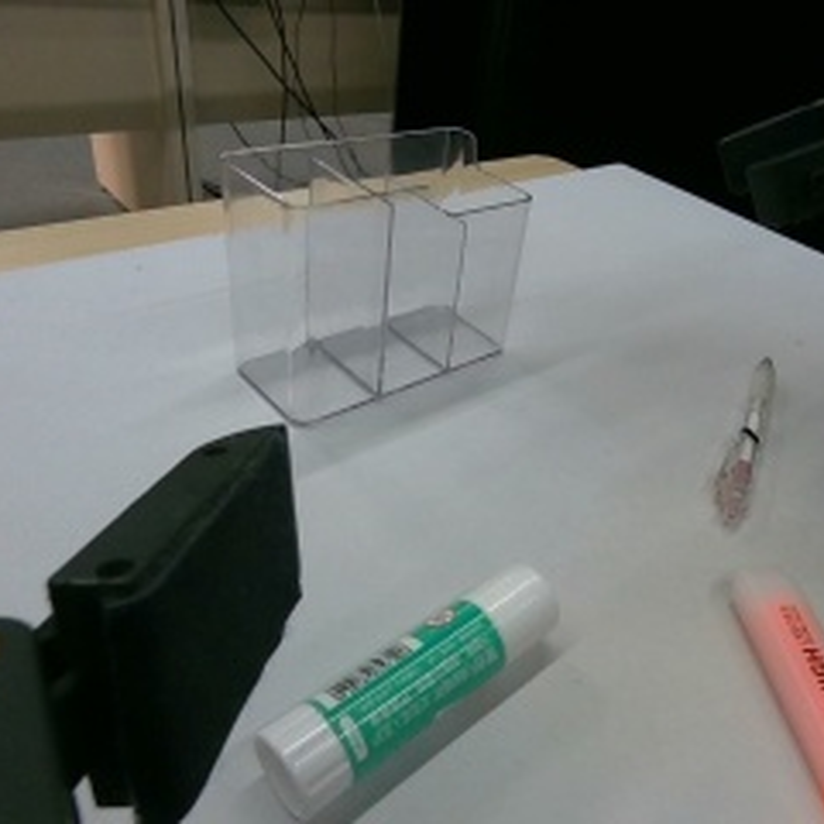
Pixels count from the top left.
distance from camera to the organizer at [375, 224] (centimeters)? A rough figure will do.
29 centimeters from the camera.
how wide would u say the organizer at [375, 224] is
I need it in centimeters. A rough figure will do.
Approximately 13 centimeters.
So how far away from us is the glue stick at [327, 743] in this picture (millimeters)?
Its depth is about 190 millimeters.
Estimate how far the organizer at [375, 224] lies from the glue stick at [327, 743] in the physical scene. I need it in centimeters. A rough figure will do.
About 19 centimeters, straight-line.
